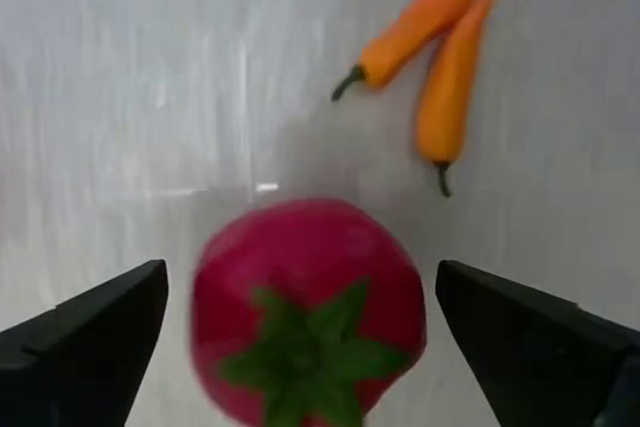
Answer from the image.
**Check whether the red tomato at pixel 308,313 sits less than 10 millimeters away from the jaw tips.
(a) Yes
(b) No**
(b) No

